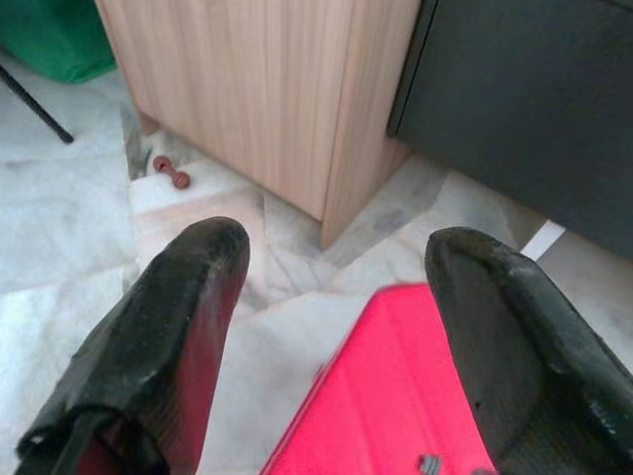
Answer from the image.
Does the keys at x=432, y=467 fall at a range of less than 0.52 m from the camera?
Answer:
Yes.
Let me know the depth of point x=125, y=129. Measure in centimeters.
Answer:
105.8 cm.
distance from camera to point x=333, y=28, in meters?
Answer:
0.509 m.
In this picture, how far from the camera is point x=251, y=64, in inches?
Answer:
25.4 in.
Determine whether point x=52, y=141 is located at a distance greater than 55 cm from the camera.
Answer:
Yes.
